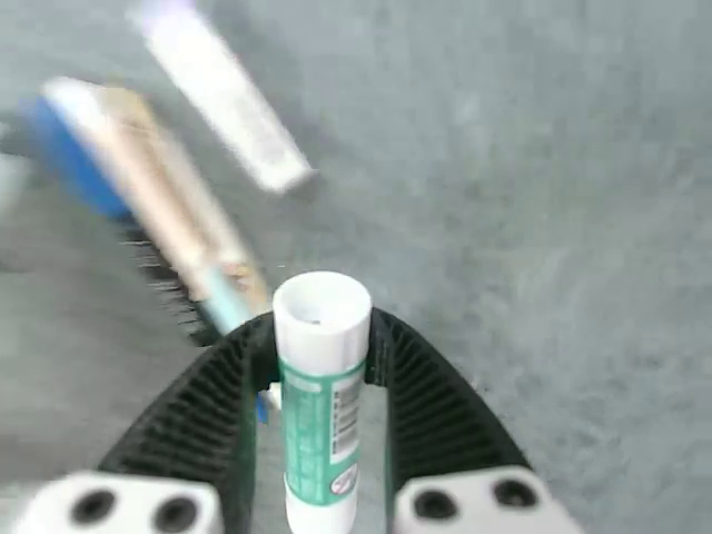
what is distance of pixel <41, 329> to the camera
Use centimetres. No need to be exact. 20 cm.
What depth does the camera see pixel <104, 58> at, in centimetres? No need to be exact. 16 cm.
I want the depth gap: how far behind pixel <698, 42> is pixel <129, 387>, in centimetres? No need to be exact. 6 cm.
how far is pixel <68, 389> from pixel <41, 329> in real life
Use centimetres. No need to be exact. 3 cm.
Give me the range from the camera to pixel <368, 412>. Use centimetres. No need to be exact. 21 cm.
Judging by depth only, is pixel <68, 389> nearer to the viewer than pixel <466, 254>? No.
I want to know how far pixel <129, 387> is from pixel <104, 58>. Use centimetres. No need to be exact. 13 cm.
